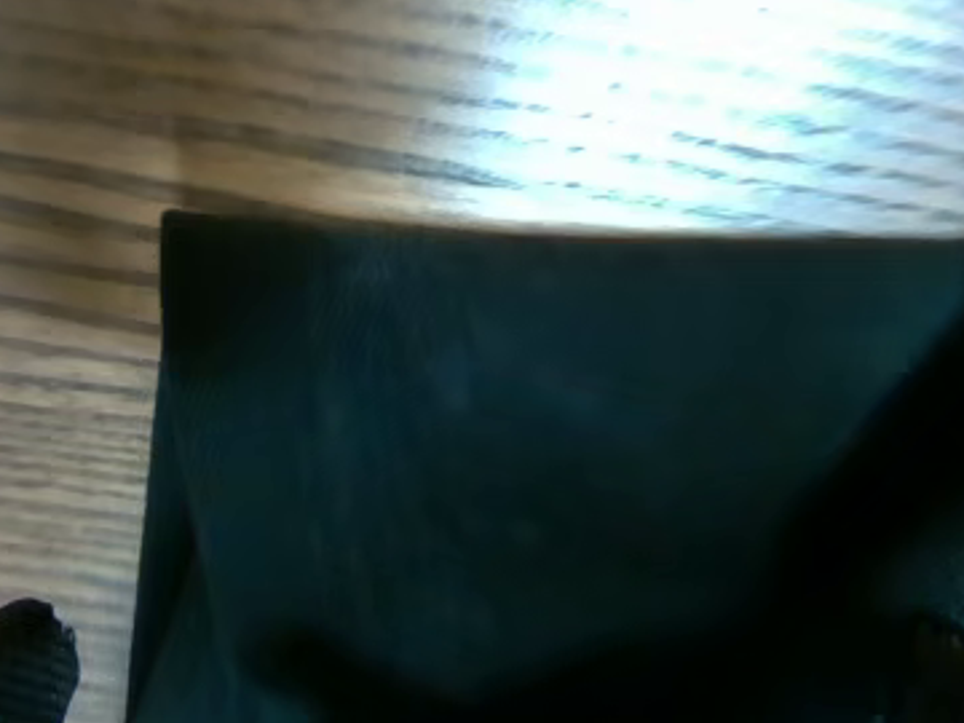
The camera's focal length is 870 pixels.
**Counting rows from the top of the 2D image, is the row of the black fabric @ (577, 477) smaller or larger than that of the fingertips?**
Smaller

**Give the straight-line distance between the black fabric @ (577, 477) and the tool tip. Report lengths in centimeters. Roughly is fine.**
About 5 centimetres

